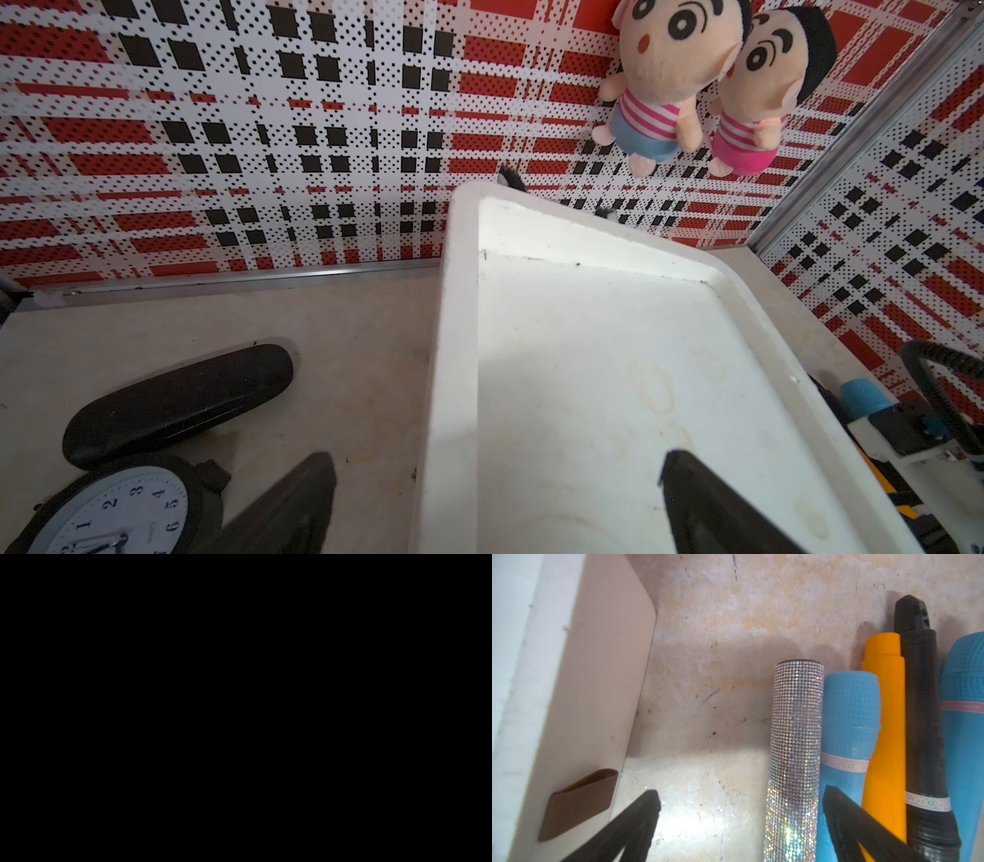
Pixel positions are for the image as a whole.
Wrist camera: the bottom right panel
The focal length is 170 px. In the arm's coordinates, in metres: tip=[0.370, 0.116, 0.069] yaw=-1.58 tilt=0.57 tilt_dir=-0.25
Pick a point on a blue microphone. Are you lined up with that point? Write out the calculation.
Blue microphone: pixel (849, 728)
Where the gripper would land: (730, 773)
Gap right in the picture ≈ 0.084 m
Gap up in the picture ≈ 0.039 m
Picture right, in the arm's axes = (cos(yaw), sin(yaw)) = (cos(-1.58), sin(-1.58)) = (-0.009, -1.000)
Picture up, in the arm's axes = (-sin(yaw), cos(yaw)) = (1.000, -0.009)
Move = gap right × picture right + gap up × picture up = 0.084 × (-0.009, -1.000) + 0.039 × (1.000, -0.009) = (0.038, -0.084) m
New position = tip + move = (0.370, 0.116) + (0.038, -0.084) = (0.408, 0.032) m
Length of the move = √(0.038² + (-0.084)²) = 0.092 m
Lined up (within 0.02 m)? 0.092 ≥ 0.02, so no
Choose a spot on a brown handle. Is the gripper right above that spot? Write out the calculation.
Brown handle: pixel (576, 804)
Where the gripper would land: (730, 773)
Gap right in the picture ≈ -0.083 m
Gap up in the picture ≈ 0.003 m
Picture right, in the arm's axes = (cos(yaw), sin(yaw)) = (cos(-1.58), sin(-1.58)) = (-0.009, -1.000)
Picture up, in the arm's axes = (-sin(yaw), cos(yaw)) = (1.000, -0.009)
Move = gap right × picture right + gap up × picture up = -0.083 × (-0.009, -1.000) + 0.003 × (1.000, -0.009) = (0.004, 0.083) m
New position = tip + move = (0.370, 0.116) + (0.004, 0.083) = (0.374, 0.199) m
Length of the move = √(0.004² + 0.083²) = 0.083 m
Lined up (within 0.02 m)? 0.083 ≥ 0.02, so no
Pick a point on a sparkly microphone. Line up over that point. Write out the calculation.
Sparkly microphone: pixel (795, 754)
Where the gripper would land: (730, 773)
Gap right in the picture ≈ 0.045 m
Gap up in the picture ≈ 0.020 m
Picture right, in the arm's axes = (cos(yaw), sin(yaw)) = (cos(-1.58), sin(-1.58)) = (-0.009, -1.000)
Picture up, in the arm's axes = (-sin(yaw), cos(yaw)) = (1.000, -0.009)
Move = gap right × picture right + gap up × picture up = 0.045 × (-0.009, -1.000) + 0.020 × (1.000, -0.009) = (0.020, -0.045) m
New position = tip + move = (0.370, 0.116) + (0.020, -0.045) = (0.390, 0.071) m
Length of the move = √(0.020² + (-0.045)²) = 0.049 m
Lined up already (within 0.02 m)? 0.049 ≥ 0.02, so no
